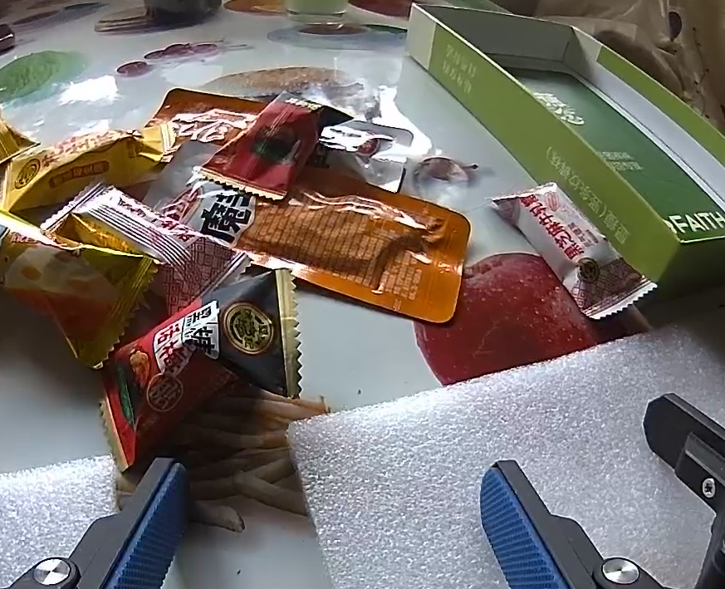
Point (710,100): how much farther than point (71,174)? Roughly 385 mm.
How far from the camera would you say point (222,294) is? 132 mm from the camera.
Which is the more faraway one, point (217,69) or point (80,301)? Point (217,69) lies farther out.
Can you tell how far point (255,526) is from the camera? About 112 mm from the camera.
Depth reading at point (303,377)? The depth is 143 mm.
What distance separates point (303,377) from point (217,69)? About 223 mm apart.
